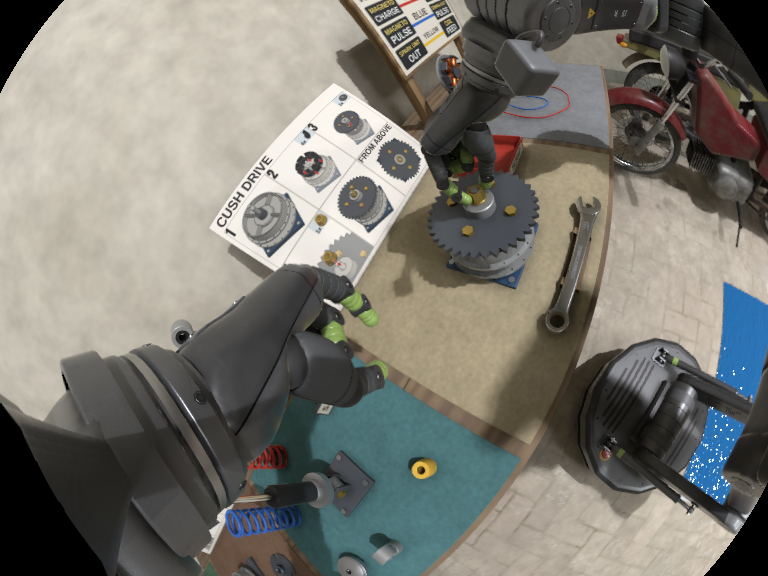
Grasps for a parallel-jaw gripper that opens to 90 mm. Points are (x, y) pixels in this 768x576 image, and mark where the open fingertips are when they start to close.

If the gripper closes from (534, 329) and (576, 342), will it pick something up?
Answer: No

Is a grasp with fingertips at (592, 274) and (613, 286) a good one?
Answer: No

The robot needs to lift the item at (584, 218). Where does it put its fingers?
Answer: [[564, 257], [590, 264]]

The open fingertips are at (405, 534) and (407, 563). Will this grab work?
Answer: No

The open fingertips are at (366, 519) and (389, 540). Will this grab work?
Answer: No

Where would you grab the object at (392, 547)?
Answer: [[381, 540], [402, 558]]

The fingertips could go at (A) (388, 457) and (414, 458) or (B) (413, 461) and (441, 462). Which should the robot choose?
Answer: B

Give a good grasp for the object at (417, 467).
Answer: [[419, 453], [434, 482]]

